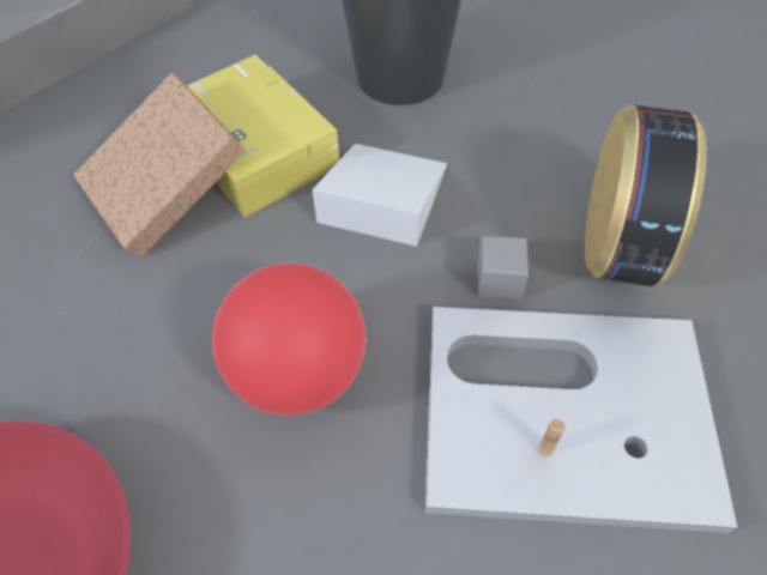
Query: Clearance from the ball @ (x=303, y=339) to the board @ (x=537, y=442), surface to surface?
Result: 3.4 centimetres
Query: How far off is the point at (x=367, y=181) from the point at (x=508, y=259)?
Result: 9.2 centimetres
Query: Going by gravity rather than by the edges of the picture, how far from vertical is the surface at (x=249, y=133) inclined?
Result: 90 deg
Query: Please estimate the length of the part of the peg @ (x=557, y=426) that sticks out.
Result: 2.6 centimetres
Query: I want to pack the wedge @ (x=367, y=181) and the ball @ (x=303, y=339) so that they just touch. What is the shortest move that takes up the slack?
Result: 5.9 centimetres
